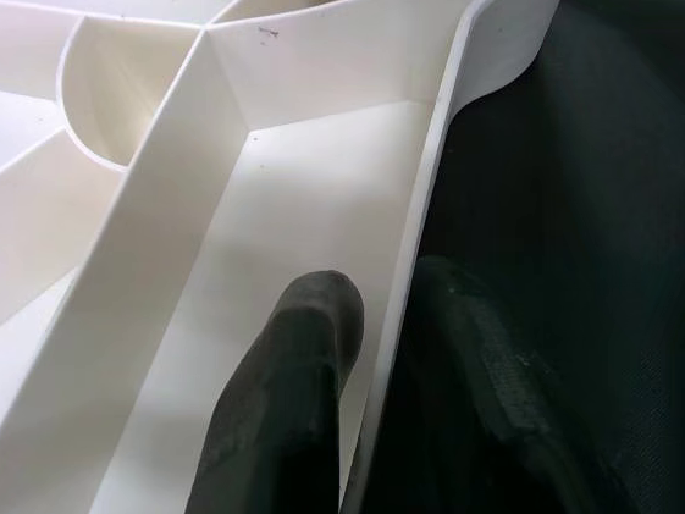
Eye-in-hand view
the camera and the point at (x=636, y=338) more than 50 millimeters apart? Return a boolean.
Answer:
true
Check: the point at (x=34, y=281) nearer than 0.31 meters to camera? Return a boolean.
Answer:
true
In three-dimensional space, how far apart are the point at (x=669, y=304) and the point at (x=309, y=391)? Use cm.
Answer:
roughly 9.1 centimeters
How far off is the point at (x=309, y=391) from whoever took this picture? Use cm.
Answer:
roughly 6.2 centimeters
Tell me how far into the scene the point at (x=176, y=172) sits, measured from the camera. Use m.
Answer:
roughly 0.133 meters
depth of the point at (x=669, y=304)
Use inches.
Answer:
roughly 4.4 inches
